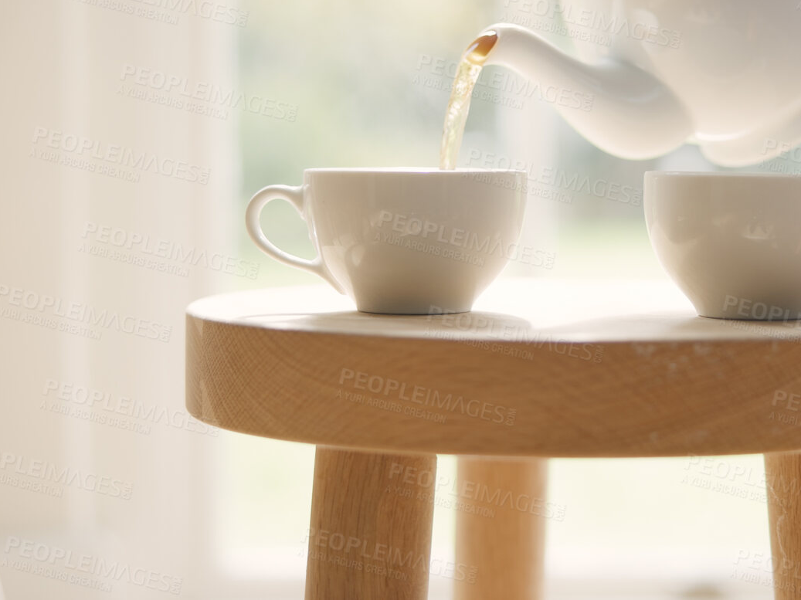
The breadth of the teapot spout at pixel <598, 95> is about 37 mm.
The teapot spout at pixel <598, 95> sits 690 mm from the camera.
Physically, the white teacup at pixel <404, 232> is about 115 mm in length.
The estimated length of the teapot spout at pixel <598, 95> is 105 mm.
